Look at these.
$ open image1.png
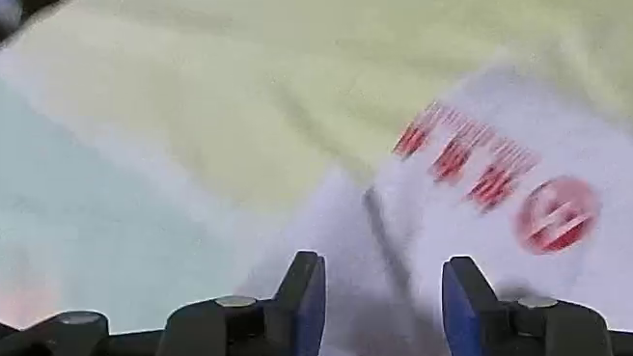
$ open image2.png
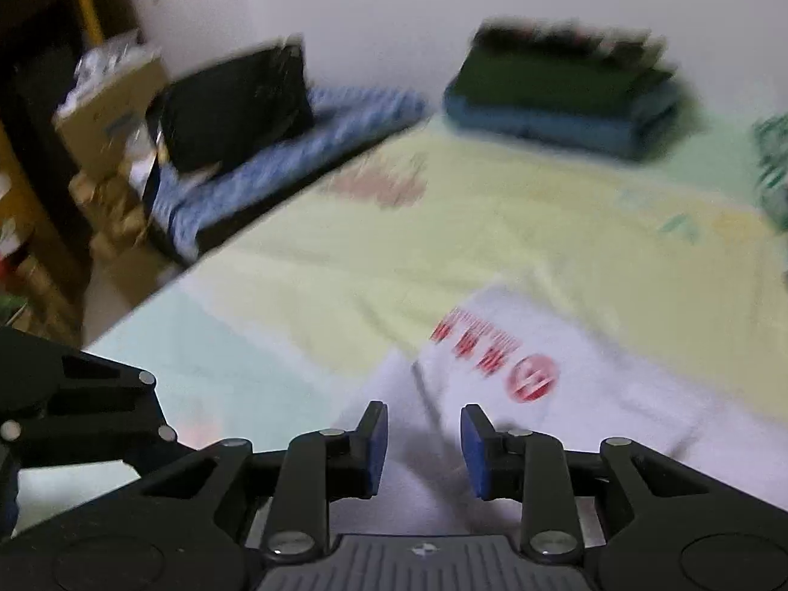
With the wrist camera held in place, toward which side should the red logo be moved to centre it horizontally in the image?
Left.

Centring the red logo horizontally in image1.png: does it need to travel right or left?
Left.

